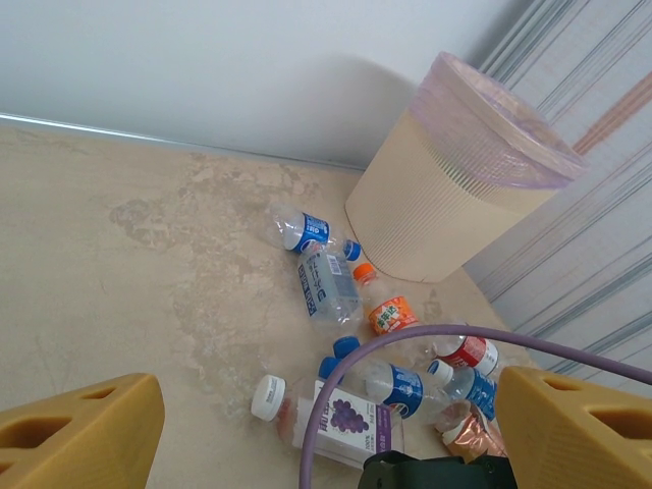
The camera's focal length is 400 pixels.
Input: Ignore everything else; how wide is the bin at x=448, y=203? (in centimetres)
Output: 24.5 centimetres
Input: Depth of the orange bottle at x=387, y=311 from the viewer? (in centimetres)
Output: 52.7 centimetres
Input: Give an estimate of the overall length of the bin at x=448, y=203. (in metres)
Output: 0.397 metres
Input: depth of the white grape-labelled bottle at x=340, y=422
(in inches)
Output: 15.1 inches
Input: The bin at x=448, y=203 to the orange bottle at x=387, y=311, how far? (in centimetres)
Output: 18.0 centimetres
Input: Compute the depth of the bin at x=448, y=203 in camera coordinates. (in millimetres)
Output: 568 millimetres
